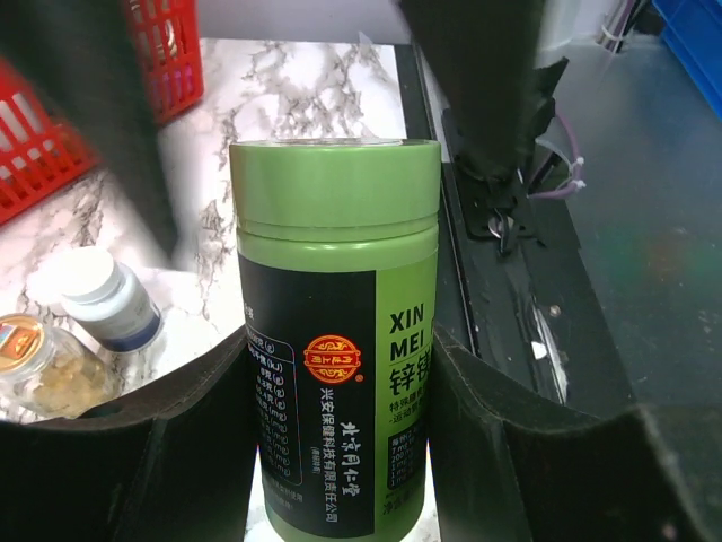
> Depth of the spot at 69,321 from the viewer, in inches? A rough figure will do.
~14 in
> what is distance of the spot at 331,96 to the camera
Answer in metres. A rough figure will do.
~0.55 m
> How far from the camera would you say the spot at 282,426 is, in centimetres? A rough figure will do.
~11 cm
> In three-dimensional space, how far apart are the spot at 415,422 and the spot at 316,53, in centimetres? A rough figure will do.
~60 cm
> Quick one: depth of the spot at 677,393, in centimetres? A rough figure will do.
~37 cm
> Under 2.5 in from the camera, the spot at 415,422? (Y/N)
N
